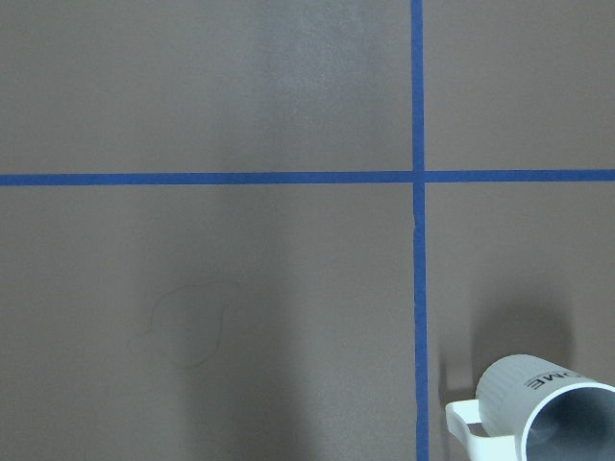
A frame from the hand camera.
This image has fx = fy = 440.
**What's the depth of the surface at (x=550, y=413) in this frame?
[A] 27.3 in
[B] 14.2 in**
[B]

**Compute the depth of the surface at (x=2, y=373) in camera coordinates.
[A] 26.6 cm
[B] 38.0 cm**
[B]

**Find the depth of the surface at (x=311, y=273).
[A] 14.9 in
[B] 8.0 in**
[A]

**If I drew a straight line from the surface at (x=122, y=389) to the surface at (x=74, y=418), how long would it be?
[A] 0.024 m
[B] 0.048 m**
[B]

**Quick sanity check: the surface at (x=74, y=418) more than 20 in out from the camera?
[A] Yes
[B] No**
[B]

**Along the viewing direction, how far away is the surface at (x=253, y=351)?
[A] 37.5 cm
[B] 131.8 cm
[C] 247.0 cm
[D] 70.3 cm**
[A]

